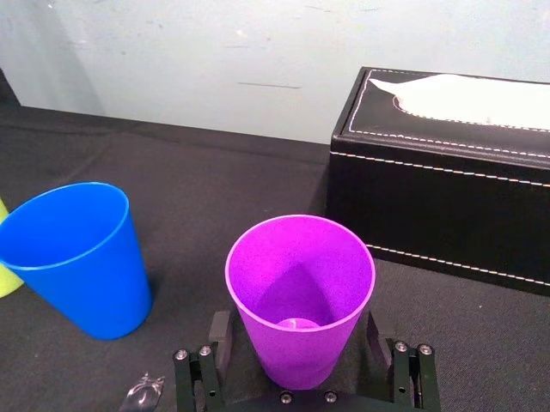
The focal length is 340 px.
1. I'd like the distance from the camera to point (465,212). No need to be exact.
202 millimetres
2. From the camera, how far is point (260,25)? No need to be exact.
559 millimetres
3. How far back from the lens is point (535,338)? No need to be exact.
202 millimetres
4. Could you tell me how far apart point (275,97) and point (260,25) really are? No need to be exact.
124 millimetres
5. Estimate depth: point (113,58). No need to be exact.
692 millimetres
